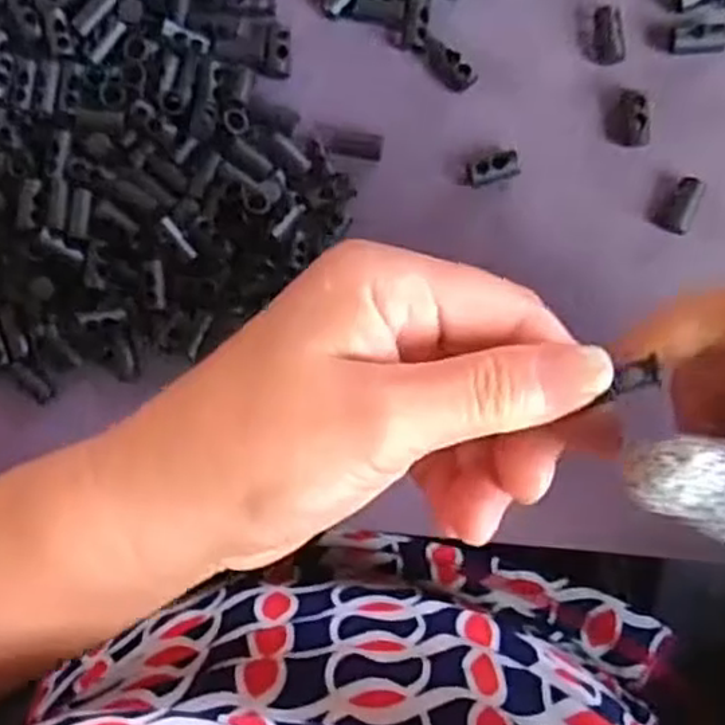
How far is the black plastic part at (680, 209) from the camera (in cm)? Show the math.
Endpoints: (692, 175), (668, 233)
Physical size: about 2.2 cm
Apparent size = sqrt((692 - 668)^2 + (233 - 175)^2) = 63 px
Focal length: about 870 px
Depth = focal length * physical size / apparent size = 870 * 2.2 / 63 = 30.4 cm
